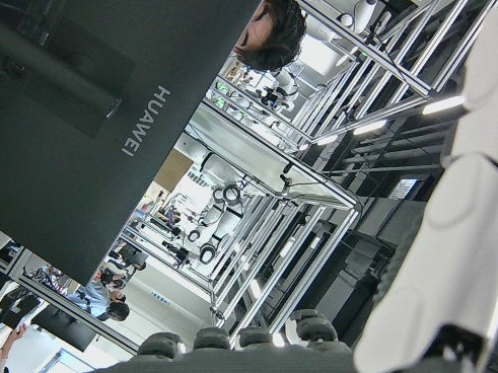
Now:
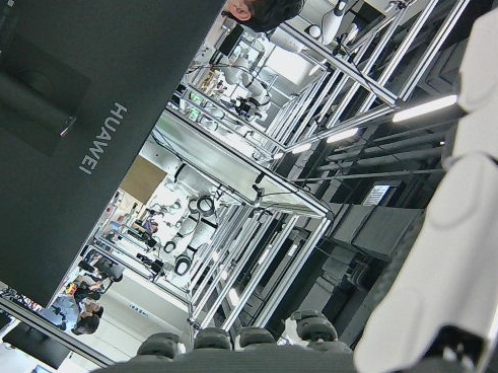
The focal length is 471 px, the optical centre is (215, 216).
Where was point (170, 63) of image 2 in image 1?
[214, 46]
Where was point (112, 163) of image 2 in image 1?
[153, 146]
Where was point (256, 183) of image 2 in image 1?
[283, 173]
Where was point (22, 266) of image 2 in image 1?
[64, 245]
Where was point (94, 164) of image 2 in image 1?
[137, 146]
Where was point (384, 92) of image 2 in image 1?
[417, 82]
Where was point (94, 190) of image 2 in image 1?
[136, 172]
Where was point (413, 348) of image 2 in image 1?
on the gripper
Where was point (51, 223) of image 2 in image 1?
[93, 204]
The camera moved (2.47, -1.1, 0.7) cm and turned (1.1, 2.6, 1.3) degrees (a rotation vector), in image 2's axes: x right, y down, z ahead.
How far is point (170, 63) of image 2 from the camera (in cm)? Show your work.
In image 1: (214, 46)
Lens distortion: small
Without the rotation = (214, 46) rotated by (-1.1, -2.6, -1.3) degrees = (189, 56)
Parallax in x = 189 - 170 = 19 px
Pixels from centre = 189 - 215 = -26 px
Depth = (focal length · move right - pixels from centre · move ahead) / parallax = (471 · 2.47 - (-26) · 0.7) / 19 = (1163.37 - (-18.2)) / 19 = 1181.57 / 19 = 62.2 cm
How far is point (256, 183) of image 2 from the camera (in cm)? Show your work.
In image 1: (283, 173)
Lens distortion: small
Without the rotation = (283, 173) rotated by (-1.1, -2.6, -1.3) degrees = (260, 181)
Parallax in x = 260 - 256 = 4 px, too small to triangulate
Depth ≈ 224.8 cm
